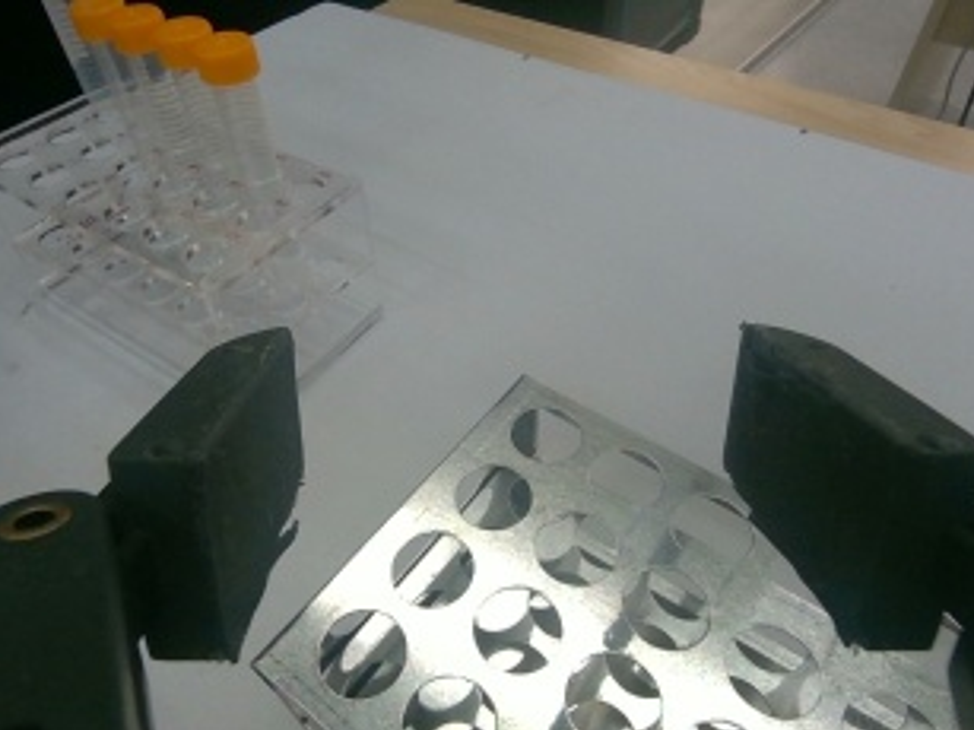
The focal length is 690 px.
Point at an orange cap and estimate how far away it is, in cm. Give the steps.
Pixel: (226, 52)
Edges: (197, 69), (254, 49)
Span in the image = sqrt((254 - 197)^2 + (69 - 49)^2) = 60 px
Real span: about 2.1 cm
Depth = focal length * real span / span in the image = 690 * 2.1 / 60 = 24.1 cm
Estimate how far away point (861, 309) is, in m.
0.313
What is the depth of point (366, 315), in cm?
31.1
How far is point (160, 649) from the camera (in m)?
0.074
